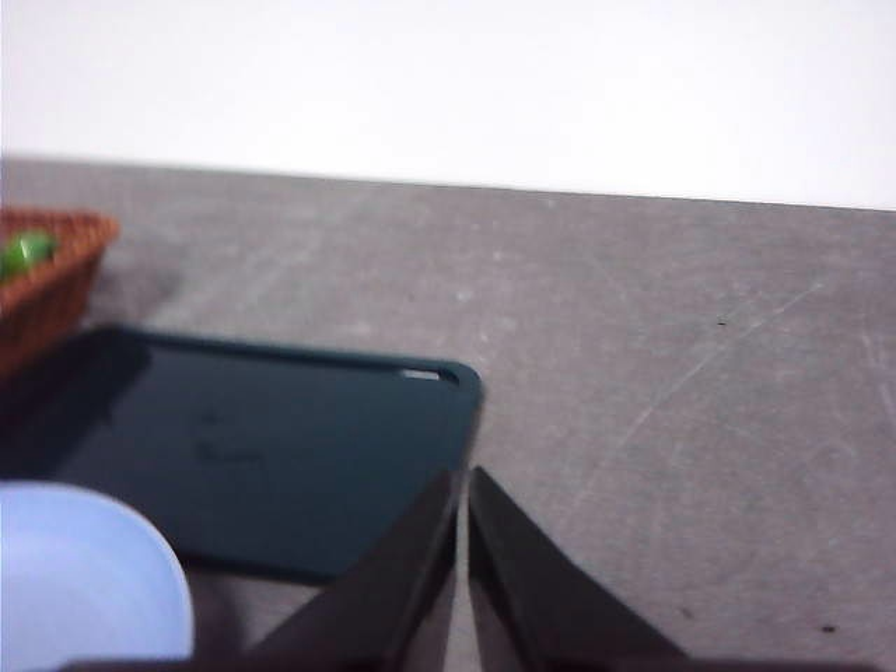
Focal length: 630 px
Input: How far should the hand move laterally to line up with the flat black tray at <268, 464>? Answer in a sentence.
Output: It comes to 95 mm left.
Input: tcp to the flat black tray at <268, 464> along the approach axis, how far
Answer in a sentence.
Output: That'd be 164 mm.
